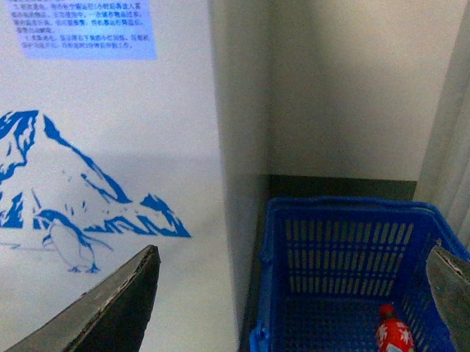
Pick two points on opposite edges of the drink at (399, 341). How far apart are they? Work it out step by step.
Actual span ≈ 6.4 cm
Opposite edges: (379, 348), (412, 338)
Span in pixels = √((412 − 379)² + (348 − 338)²) = 34 px
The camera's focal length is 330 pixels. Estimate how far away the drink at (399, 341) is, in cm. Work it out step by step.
Depth = focal length × actual span ÷ span in pixels = 330 × 6.4 ÷ 34 = 62.1 cm
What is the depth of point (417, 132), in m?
0.77
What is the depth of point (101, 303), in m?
0.07
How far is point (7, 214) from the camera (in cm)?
33.8
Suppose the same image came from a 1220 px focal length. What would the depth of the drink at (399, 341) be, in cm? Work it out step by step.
Depth = focal length × actual span ÷ span in pixels = 1220 × 6.4 ÷ 34 = 229.6 cm
